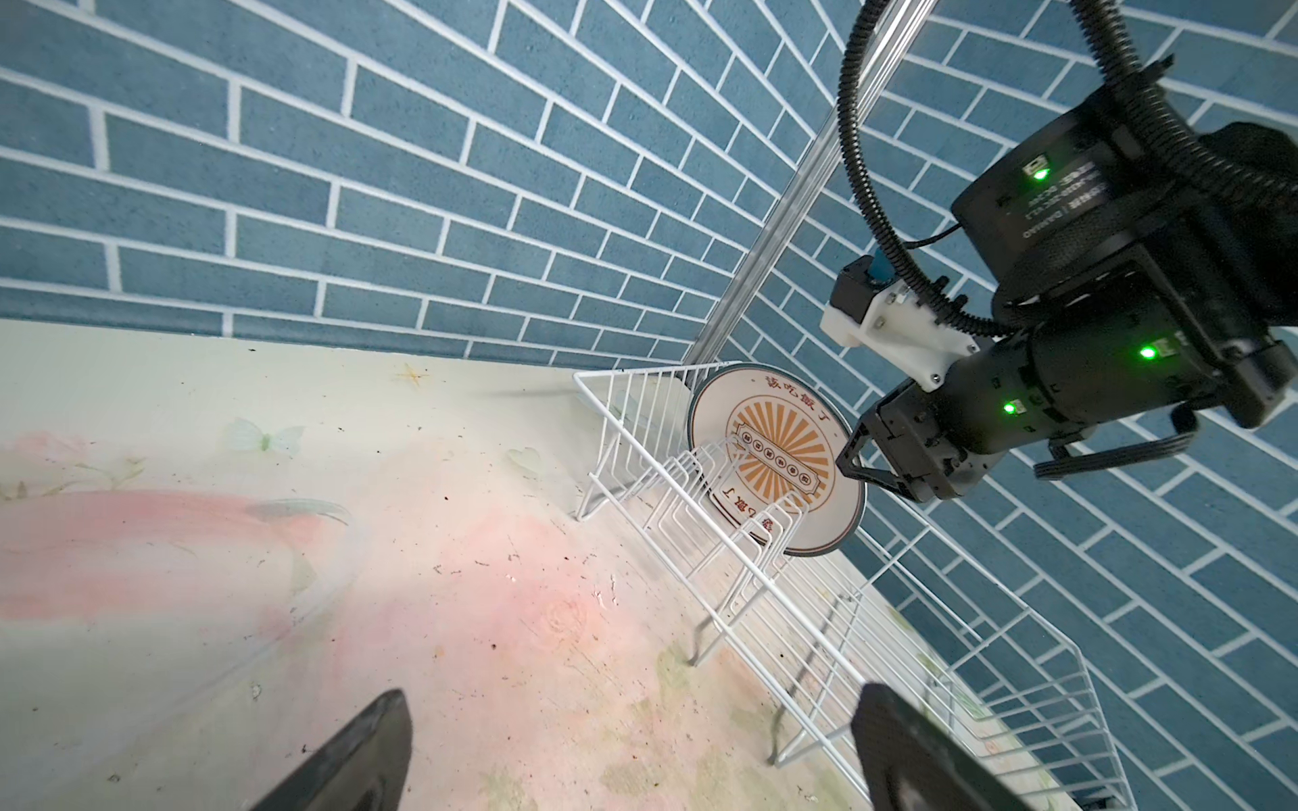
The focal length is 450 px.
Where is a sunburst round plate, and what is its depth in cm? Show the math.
Pixel: (754, 403)
Edges: (698, 389), (854, 529)
Span in pixels = √((854 - 698)² + (529 - 389)²) = 210 px
True span ≈ 19.6 cm
Distance from the camera = focal length × true span / span in pixels = 450 × 19.6 / 210 = 42.0 cm
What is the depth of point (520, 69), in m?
0.387
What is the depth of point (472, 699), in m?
0.262
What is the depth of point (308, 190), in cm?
35.9
